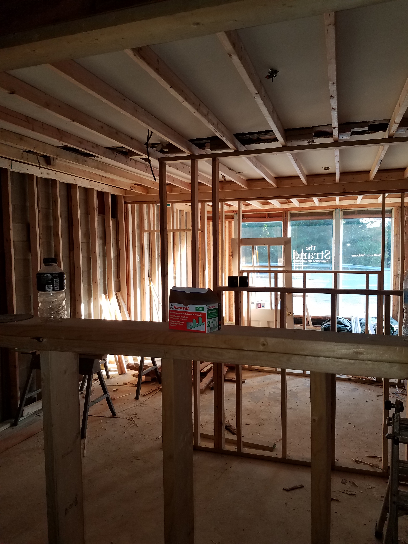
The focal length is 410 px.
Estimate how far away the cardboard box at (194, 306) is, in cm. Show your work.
Edges: (169, 309), (220, 309)
Actual size ≈ 14.3 cm
Size in pixels = 220 − 169 = 51 px
Distance = focal length × actual size ÷ size in pixels = 410 × 14.3 ÷ 51 = 115.0 cm
